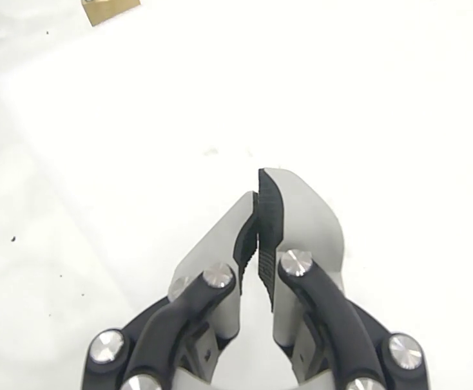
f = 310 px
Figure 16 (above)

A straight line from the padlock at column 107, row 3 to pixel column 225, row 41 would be ten centimetres long.
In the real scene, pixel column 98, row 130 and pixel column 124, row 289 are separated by twelve centimetres, point to point.
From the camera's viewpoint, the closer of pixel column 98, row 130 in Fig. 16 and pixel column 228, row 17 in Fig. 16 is pixel column 98, row 130 in Fig. 16.
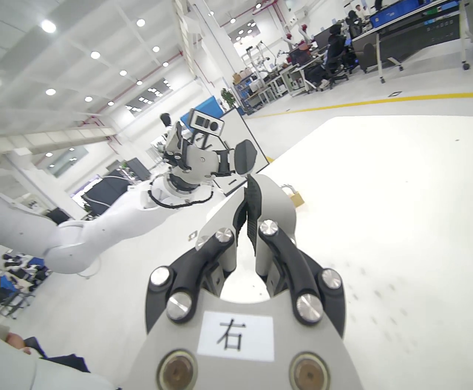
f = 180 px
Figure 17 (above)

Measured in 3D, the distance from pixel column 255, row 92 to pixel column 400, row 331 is six hundred forty-three centimetres.
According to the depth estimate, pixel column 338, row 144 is forty-eight centimetres from the camera.
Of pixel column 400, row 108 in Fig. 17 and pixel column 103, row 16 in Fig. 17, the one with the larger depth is pixel column 103, row 16 in Fig. 17.
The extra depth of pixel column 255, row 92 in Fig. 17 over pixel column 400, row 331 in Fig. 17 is five hundred fifty-seven centimetres.
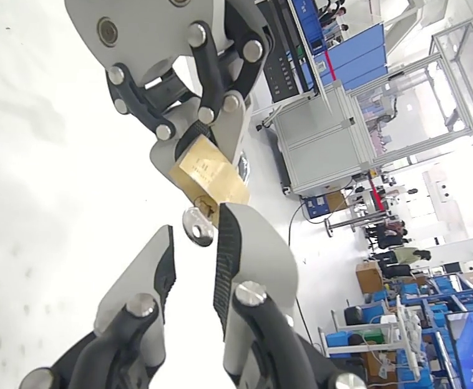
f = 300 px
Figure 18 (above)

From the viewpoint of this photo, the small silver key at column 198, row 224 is fifteen centimetres away.
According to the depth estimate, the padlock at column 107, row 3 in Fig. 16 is twenty-four centimetres from the camera.
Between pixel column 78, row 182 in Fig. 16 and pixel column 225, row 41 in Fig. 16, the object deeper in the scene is pixel column 225, row 41 in Fig. 16.
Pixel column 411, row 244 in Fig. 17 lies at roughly twenty-one centimetres from the camera.
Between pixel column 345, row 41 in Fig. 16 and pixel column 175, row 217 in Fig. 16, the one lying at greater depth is pixel column 345, row 41 in Fig. 16.
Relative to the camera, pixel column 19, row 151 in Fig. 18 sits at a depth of twenty-four centimetres.
